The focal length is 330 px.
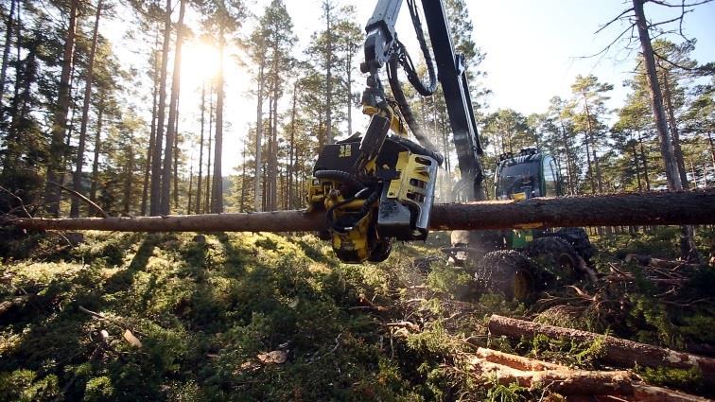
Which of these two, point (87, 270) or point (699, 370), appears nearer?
point (699, 370)

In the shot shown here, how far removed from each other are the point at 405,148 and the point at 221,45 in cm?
2153

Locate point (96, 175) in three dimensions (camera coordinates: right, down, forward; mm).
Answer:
(-15319, -1501, 19641)

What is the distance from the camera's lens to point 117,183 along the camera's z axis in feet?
67.5

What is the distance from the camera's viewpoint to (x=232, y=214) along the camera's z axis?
429 centimetres

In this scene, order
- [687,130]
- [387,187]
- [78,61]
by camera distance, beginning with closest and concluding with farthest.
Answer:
[387,187]
[78,61]
[687,130]

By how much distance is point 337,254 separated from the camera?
2449 mm

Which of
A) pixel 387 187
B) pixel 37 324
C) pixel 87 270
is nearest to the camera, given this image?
pixel 387 187

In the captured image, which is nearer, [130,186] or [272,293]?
[272,293]

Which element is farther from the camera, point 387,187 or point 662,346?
point 662,346

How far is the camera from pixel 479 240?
8367 millimetres

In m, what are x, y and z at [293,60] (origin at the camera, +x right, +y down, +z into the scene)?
(-5.05, -11.15, 26.42)

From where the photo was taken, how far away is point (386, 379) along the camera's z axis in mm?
4562

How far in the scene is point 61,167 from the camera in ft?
38.8

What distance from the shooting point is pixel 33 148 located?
11234 mm

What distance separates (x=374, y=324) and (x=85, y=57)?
23.9 meters

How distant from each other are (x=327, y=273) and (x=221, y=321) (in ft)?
9.67

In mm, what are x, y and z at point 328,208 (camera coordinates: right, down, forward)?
(-231, 61, 2672)

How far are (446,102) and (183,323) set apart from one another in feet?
22.3

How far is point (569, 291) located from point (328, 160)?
6.66m

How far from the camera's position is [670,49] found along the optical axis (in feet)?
79.1

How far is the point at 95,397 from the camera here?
12.9 feet

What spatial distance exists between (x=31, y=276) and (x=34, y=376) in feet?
13.2
